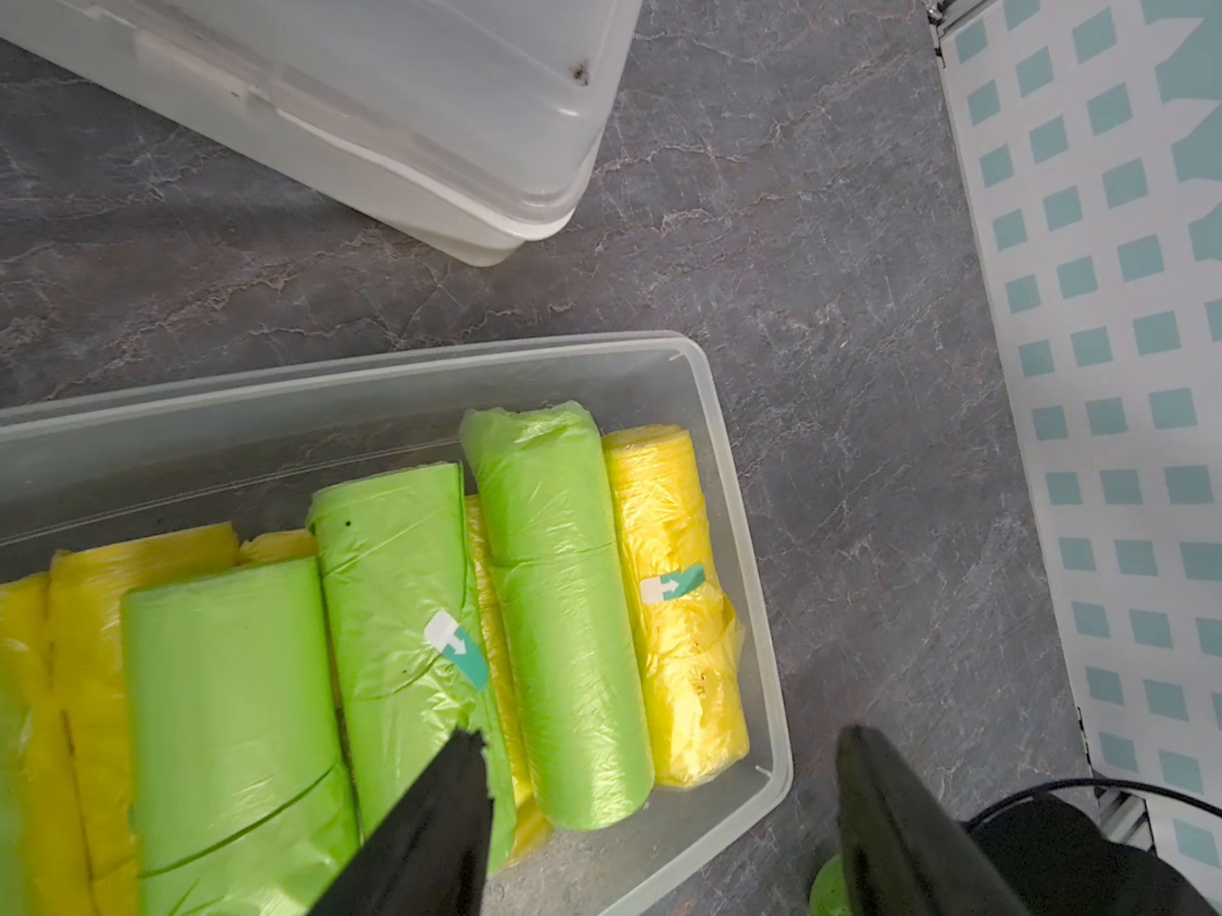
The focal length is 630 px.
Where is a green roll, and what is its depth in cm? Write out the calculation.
Pixel: (532, 452)
Endpoints: (506, 625), (625, 600)
Span in pixels = √((625 − 506)² + (625 − 600)²) = 122 px
Physical span ≈ 4.4 cm
Depth = focal length × physical span / span in pixels = 630 × 4.4 / 122 = 22.7 cm
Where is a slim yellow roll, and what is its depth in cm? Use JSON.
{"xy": [680, 611], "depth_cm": 25.6}
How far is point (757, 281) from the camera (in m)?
0.41
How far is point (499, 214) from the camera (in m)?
0.25
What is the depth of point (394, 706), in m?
0.19
